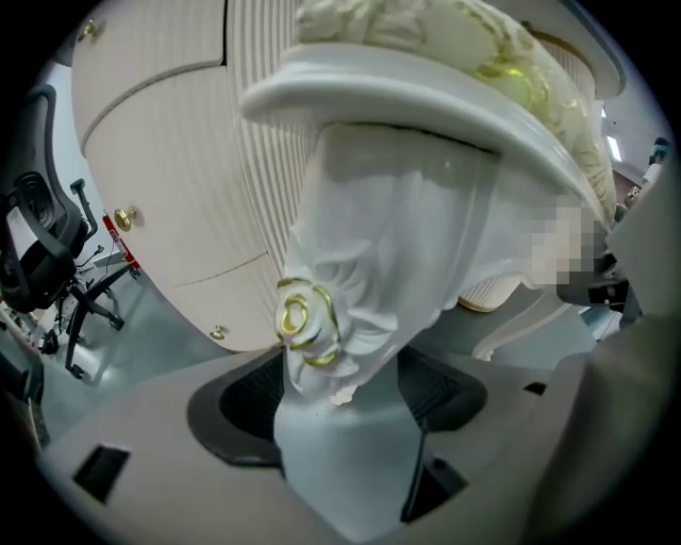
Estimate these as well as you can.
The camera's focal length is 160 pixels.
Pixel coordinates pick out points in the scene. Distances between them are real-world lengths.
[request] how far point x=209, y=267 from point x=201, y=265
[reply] 0.9 centimetres
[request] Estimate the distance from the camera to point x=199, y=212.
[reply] 12.4 centimetres
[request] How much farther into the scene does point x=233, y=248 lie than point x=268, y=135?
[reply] 3.5 centimetres
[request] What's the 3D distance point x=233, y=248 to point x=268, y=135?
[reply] 13.2 centimetres
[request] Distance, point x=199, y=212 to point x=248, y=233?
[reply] 5.8 centimetres
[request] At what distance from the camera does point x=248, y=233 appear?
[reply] 17.0 centimetres
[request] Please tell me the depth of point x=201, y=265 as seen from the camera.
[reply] 15.5 centimetres
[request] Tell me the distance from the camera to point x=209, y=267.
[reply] 16.1 centimetres
